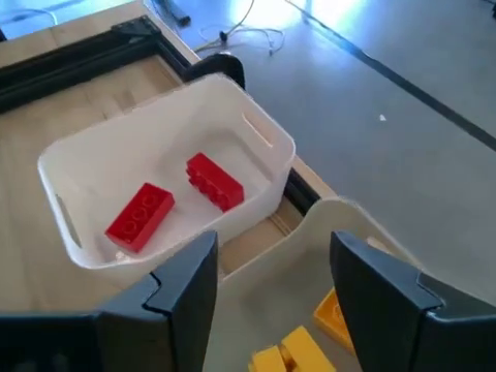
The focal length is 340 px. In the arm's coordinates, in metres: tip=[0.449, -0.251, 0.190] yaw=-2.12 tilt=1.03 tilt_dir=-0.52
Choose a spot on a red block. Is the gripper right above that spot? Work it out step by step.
Red block: at (140, 218)
Going straight down, the gripper lands at: (271, 355)
Gap right in the picture ≈ -0.117 m
Gap up in the picture ≈ 0.119 m
Picture right, in the arm's axes = (cos(yaw), sin(yaw)) = (cos(-2.12), sin(-2.12)) = (-0.522, -0.853)
Picture up, in the arm's axes = (-sin(yaw), cos(yaw)) = (0.853, -0.522)
Move = gap right · picture right + gap up · picture up = -0.117 · (-0.522, -0.853) + 0.119 · (0.853, -0.522) = (0.163, 0.038) m
Goal = tip + move = (0.449, -0.251) + (0.163, 0.038) = (0.612, -0.213) m
Length of the move = √(0.163² + 0.038²) = 0.167 m
Lined up (within 0.02 m)? 0.167 ≥ 0.02, so no
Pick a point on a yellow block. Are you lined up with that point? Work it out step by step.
Yellow block: at (312, 357)
Going straight down, the gripper lands at: (271, 355)
Gap right in the picture ≈ 0.028 m
Gap up in the picture ≈ -0.002 m
Picture right, in the arm's axes = (cos(yaw), sin(yaw)) = (cos(-2.12), sin(-2.12)) = (-0.522, -0.853)
Picture up, in the arm's axes = (-sin(yaw), cos(yaw)) = (0.853, -0.522)
Move = gap right · picture right + gap up · picture up = 0.028 · (-0.522, -0.853) + (-0.002) · (0.853, -0.522) = (-0.016, -0.023) m
Goal = tip + move = (0.449, -0.251) + (-0.016, -0.023) = (0.433, -0.274) m
Length of the move = √((-0.016)² + (-0.023)²) = 0.028 m
Lined up (within 0.02 m)? 0.028 ≥ 0.02, so no
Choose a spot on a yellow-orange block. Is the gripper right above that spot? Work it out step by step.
Yellow-orange block: at (328, 315)
Going straight down, the gripper lands at: (271, 355)
Gap right in the picture ≈ 0.045 m
Gap up in the picture ≈ 0.031 m
Picture right, in the arm's axes = (cos(yaw), sin(yaw)) = (cos(-2.12), sin(-2.12)) = (-0.522, -0.853)
Picture up, in the arm's axes = (-sin(yaw), cos(yaw)) = (0.853, -0.522)
Move = gap right · picture right + gap up · picture up = 0.045 · (-0.522, -0.853) + 0.031 · (0.853, -0.522) = (0.003, -0.055) m
Goal = tip + move = (0.449, -0.251) + (0.003, -0.055) = (0.452, -0.306) m
Length of the move = √(0.003² + (-0.055)²) = 0.055 m
Lined up (within 0.02 m)? 0.055 ≥ 0.02, so no
